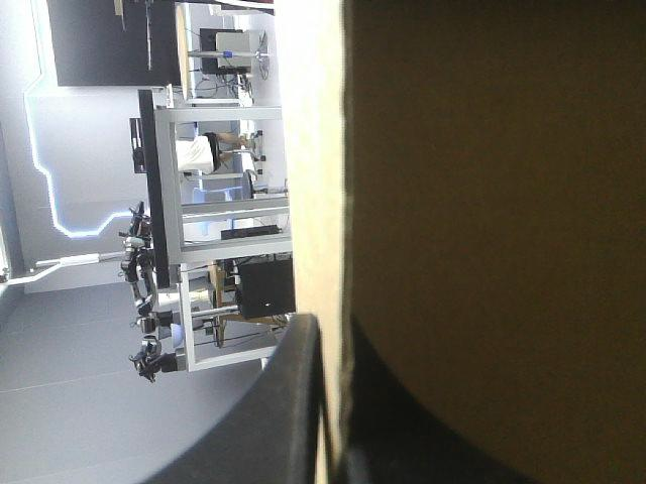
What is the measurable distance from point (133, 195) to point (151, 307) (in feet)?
7.333

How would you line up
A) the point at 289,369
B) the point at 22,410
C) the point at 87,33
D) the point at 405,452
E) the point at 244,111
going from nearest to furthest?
the point at 405,452 < the point at 289,369 < the point at 244,111 < the point at 22,410 < the point at 87,33

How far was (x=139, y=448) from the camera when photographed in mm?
3105

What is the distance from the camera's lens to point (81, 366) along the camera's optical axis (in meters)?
3.790

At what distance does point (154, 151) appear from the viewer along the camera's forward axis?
2027mm

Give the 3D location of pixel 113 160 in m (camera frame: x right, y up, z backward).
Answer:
(-1.981, 0.546, -4.855)

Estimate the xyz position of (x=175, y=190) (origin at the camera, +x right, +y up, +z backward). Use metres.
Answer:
(-0.618, 0.117, -2.153)

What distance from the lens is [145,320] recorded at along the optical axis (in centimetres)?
306.1

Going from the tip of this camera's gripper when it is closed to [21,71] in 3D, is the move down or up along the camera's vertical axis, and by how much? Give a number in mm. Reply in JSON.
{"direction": "up", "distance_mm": 1324}

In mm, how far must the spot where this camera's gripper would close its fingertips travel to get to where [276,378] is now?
35

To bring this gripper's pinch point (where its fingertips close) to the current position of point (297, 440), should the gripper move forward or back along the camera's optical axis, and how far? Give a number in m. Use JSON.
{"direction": "back", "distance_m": 0.052}

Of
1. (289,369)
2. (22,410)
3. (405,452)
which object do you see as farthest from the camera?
(22,410)

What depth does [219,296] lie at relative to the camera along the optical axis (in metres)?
4.188

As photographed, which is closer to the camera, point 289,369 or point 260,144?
point 289,369

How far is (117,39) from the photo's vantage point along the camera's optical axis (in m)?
4.746

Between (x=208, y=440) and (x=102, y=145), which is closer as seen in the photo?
(x=208, y=440)

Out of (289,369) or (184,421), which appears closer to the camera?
(289,369)

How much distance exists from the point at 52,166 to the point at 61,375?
78.25 inches

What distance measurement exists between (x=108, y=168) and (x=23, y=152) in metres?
0.707

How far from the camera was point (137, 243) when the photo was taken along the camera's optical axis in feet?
9.650

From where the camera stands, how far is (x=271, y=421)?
73mm

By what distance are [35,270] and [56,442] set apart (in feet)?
7.016

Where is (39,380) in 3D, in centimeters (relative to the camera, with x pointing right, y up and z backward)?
(-198.4, -116.7, -359.2)

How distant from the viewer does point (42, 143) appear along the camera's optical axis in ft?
15.086

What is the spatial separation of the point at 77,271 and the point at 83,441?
7.271ft

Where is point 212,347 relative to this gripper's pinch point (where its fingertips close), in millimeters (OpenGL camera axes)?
(-866, -1032, -3960)

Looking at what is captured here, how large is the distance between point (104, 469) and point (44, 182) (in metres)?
2.787
